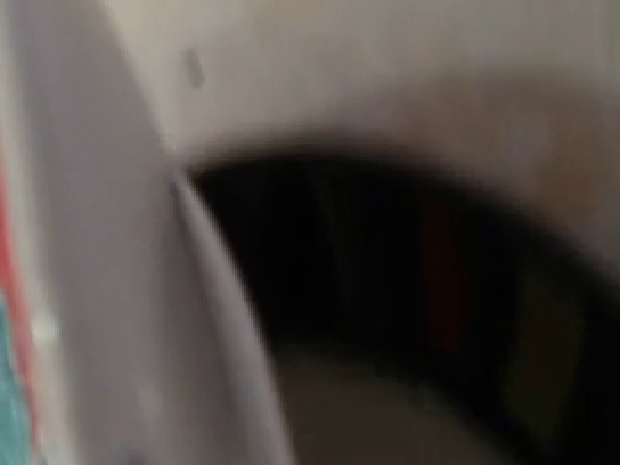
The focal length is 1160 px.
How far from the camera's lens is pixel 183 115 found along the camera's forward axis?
0.25m

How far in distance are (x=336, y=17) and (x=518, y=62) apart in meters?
0.05

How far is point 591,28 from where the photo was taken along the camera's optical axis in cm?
16.5

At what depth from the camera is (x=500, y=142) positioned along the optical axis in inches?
6.99

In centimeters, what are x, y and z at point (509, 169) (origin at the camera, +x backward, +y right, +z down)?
(-17.6, 3.0, -0.9)

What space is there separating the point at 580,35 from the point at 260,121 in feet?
0.26

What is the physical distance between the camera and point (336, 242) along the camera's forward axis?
17.0cm

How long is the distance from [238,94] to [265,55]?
0.01 metres

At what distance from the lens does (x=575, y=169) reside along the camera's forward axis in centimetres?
16.6

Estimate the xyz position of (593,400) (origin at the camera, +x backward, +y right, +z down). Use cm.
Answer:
(-13.2, 3.3, 1.9)

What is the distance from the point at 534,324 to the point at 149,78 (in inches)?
5.85

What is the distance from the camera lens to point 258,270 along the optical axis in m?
0.19

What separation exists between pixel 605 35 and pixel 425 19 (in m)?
0.04

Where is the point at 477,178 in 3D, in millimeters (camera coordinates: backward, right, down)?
(-181, 26, -8)

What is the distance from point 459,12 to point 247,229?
0.162 feet

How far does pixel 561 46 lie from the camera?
170mm

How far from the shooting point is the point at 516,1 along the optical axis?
0.18m

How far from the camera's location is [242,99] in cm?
23.4
